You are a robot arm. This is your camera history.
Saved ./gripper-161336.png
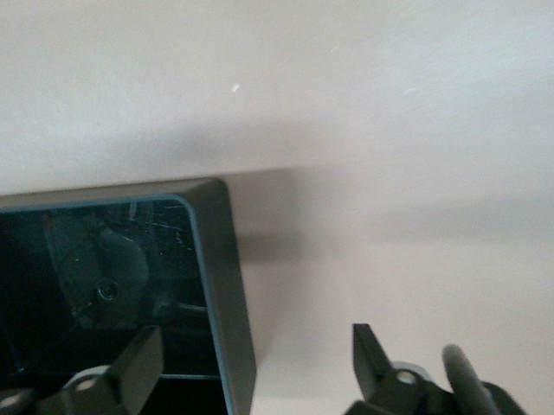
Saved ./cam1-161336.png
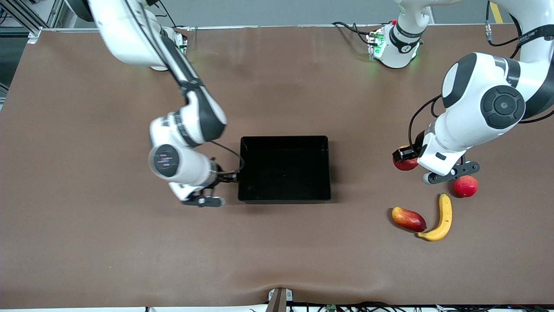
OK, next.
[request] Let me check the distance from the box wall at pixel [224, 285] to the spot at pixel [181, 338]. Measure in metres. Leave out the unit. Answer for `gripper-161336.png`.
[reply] 0.138
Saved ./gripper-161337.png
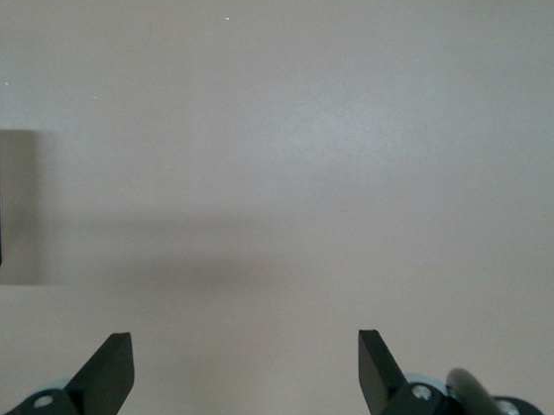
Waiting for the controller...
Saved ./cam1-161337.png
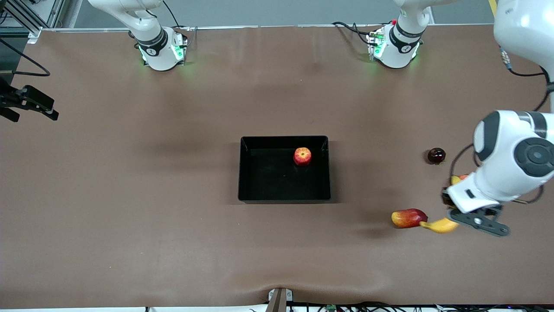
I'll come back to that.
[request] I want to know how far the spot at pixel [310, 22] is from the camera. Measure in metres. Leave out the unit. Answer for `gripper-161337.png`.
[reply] 0.578
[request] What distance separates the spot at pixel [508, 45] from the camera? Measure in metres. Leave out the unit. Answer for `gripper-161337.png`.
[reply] 0.581
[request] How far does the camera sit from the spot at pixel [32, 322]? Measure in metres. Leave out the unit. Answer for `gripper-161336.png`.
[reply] 0.371
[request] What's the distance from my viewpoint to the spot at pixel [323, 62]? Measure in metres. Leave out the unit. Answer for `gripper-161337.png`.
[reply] 0.584
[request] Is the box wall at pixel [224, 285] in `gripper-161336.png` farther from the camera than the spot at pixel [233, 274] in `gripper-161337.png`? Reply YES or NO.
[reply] NO
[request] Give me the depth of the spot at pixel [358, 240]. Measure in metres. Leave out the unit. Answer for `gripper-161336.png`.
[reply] 0.301
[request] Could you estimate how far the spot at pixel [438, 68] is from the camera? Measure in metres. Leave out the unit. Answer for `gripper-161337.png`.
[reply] 0.585
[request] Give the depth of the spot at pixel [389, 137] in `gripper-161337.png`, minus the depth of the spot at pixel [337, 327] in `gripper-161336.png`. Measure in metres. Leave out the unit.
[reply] 0.268
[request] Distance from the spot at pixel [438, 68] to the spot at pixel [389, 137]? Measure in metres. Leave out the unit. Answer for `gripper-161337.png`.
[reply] 0.129
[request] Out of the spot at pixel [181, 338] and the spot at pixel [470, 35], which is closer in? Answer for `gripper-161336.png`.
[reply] spot at pixel [470, 35]
